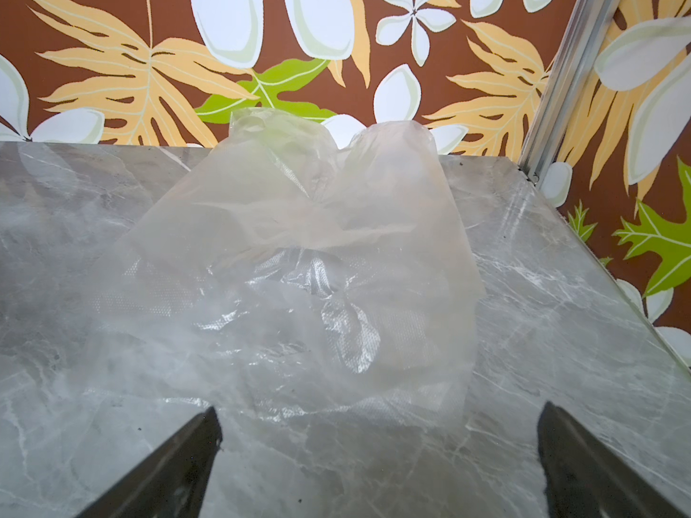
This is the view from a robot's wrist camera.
The photo places the point at 227,481 at a depth of 17.5 cm.
The camera's distance to the point at 408,419 is greater than its distance to the point at 594,451 by 12.4 cm.
In this image, the depth of the point at 593,375 is roughly 21.3 cm.
The direct distance between the point at 593,375 and the point at 594,451 works out to 18.6 cm.
The depth of the point at 66,235 is 31.4 cm.
Seen from the camera, the point at 682,91 lies further off than the point at 392,468 by about 8.7 cm.
